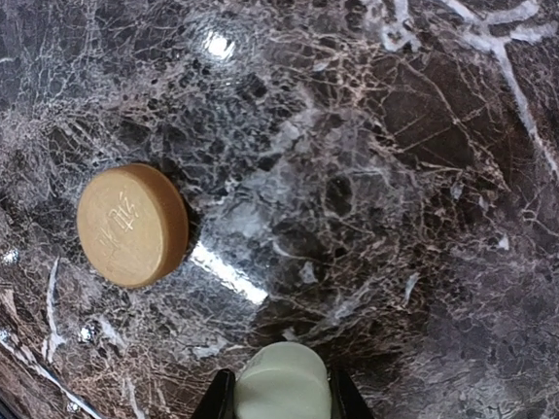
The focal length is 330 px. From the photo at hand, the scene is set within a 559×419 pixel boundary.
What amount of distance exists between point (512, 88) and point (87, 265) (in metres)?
0.159

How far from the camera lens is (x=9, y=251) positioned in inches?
5.10

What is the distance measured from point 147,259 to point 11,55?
12.5 cm

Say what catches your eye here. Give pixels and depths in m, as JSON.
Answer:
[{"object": "cream-white cap", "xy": [283, 391], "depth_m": 0.080}]

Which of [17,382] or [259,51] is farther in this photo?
[17,382]

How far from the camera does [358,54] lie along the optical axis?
0.083 metres

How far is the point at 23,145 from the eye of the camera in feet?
0.378

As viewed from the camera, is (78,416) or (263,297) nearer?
(263,297)

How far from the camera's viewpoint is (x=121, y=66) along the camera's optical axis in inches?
3.88

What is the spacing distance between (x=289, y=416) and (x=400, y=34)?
109mm

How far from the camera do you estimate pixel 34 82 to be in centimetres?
10.9

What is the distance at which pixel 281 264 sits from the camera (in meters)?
0.098

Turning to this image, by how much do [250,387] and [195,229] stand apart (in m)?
0.050

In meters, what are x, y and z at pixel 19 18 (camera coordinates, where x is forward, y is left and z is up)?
(0.107, 0.123, 0.091)

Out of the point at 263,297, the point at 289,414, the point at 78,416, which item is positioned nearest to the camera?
the point at 289,414

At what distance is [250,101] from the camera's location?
0.092 m

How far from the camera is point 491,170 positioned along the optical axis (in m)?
0.080

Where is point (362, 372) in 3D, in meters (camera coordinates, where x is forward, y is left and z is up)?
(0.099, -0.027, -0.054)
